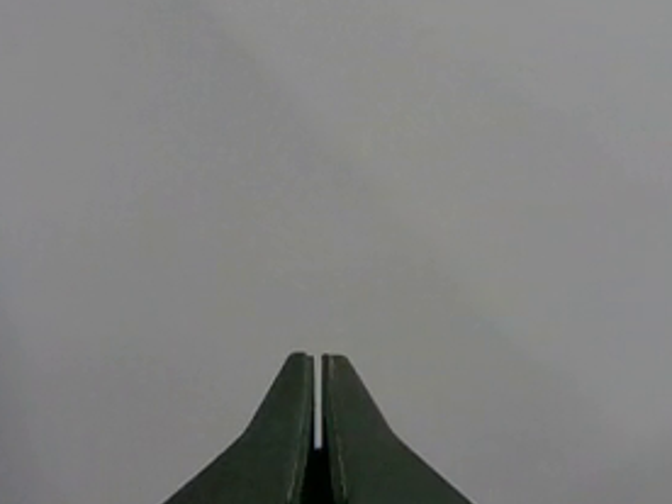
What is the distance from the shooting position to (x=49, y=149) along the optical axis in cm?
71.3

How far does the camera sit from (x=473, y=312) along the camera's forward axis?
0.758m

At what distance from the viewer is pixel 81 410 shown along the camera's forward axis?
2.555 ft

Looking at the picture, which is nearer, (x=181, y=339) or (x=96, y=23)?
(x=96, y=23)

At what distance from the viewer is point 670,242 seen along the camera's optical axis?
2.435 ft

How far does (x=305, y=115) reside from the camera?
0.708m

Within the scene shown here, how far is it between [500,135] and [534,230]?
80 millimetres

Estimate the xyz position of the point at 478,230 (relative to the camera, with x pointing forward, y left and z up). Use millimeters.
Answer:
(737, -110, 17)

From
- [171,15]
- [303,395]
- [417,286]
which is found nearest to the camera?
[303,395]

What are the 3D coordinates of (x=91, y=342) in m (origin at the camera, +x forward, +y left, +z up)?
(0.760, 0.195, -0.072)

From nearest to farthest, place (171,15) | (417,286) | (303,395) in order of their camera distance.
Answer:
(303,395)
(171,15)
(417,286)

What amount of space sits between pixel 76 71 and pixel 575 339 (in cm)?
43.6

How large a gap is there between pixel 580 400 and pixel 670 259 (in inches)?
5.35

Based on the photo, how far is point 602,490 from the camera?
2.650 feet

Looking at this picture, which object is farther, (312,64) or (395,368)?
(395,368)

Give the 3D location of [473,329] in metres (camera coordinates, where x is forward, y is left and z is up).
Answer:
(0.762, -0.109, -0.062)

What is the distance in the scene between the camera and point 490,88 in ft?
2.311

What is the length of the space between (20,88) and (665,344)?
0.537 m

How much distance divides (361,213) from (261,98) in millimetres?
114

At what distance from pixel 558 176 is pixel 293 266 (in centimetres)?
21.4

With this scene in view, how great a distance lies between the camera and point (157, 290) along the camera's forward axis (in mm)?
748

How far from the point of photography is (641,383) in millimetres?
778
